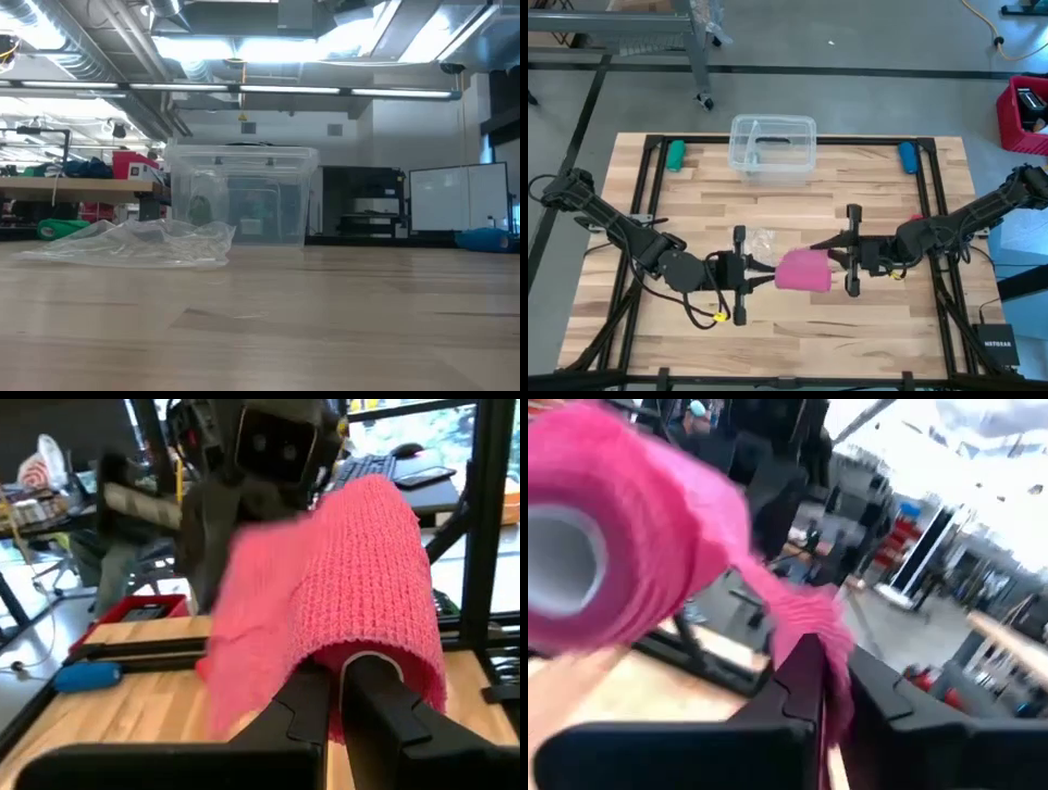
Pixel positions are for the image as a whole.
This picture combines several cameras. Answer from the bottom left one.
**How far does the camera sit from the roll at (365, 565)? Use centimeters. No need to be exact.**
11 cm

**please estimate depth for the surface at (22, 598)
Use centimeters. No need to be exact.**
334 cm

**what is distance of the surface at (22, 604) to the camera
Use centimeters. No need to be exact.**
327 cm

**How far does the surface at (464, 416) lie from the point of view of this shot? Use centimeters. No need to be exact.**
282 cm

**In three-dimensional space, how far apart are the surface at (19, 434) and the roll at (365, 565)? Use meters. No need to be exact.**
3.90 m

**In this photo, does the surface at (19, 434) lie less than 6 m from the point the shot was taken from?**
yes

